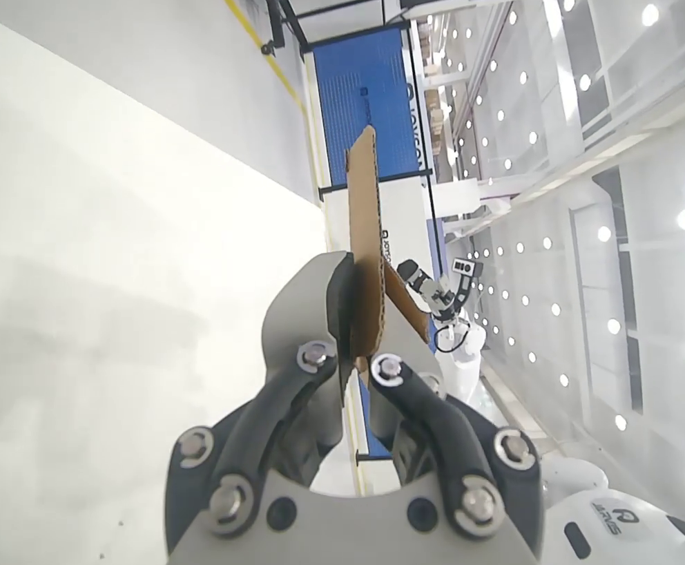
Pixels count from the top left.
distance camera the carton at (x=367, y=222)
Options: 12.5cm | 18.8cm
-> 12.5cm
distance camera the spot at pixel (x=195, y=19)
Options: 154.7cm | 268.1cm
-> 154.7cm
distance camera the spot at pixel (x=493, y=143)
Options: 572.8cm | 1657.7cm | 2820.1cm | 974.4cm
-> 572.8cm
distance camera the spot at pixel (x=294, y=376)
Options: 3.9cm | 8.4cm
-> 8.4cm
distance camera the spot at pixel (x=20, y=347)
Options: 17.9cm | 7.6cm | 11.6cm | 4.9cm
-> 17.9cm
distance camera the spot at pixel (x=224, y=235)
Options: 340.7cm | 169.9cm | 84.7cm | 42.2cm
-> 42.2cm
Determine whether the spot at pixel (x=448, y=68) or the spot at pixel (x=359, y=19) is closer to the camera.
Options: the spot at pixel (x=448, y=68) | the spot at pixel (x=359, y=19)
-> the spot at pixel (x=359, y=19)
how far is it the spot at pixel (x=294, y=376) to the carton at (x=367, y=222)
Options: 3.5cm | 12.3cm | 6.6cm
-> 6.6cm
